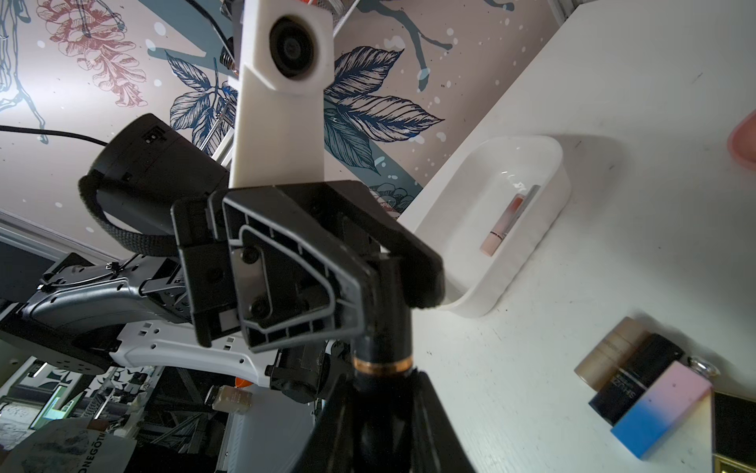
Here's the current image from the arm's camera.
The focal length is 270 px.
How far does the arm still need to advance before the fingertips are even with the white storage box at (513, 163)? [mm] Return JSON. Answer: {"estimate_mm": 351}
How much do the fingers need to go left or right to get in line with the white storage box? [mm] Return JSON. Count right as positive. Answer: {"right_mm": 203}
